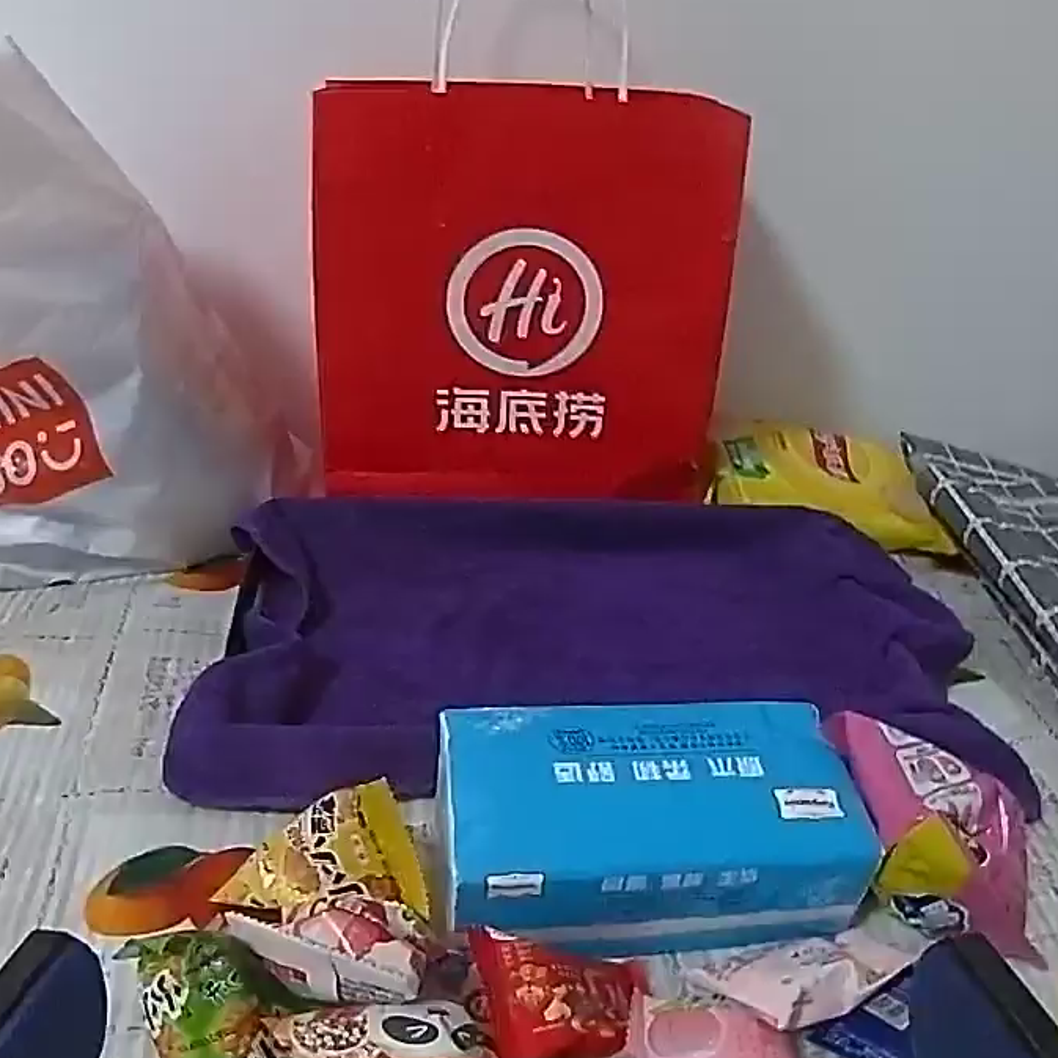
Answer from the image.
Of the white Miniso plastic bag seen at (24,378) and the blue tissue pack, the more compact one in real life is the blue tissue pack.
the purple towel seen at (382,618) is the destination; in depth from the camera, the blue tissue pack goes farther
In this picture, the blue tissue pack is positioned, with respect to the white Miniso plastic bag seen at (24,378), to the right.
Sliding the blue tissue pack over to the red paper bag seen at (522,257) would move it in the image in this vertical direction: up.
